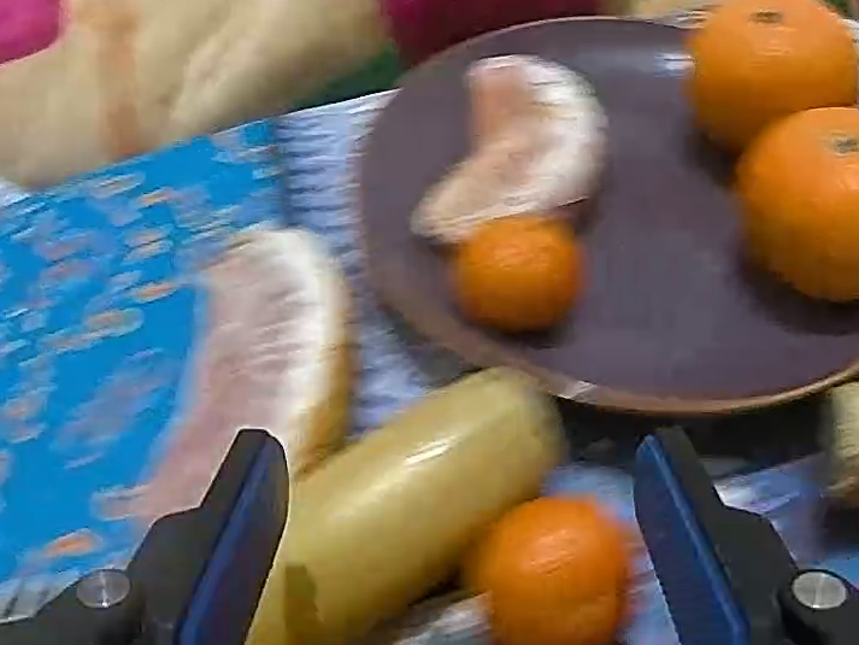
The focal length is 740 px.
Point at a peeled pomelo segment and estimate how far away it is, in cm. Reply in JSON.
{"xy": [523, 165], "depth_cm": 22.7}
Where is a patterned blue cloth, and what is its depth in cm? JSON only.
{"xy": [5, 349], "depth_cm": 21.2}
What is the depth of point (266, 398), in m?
0.178
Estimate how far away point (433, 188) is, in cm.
24.0
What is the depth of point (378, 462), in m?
0.151
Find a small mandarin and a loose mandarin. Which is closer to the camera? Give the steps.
Small mandarin: at (517, 270), depth ≈ 18.6 cm
Loose mandarin: at (549, 590), depth ≈ 13.2 cm
Comparison: 13.2 < 18.6
Closer to the camera: loose mandarin
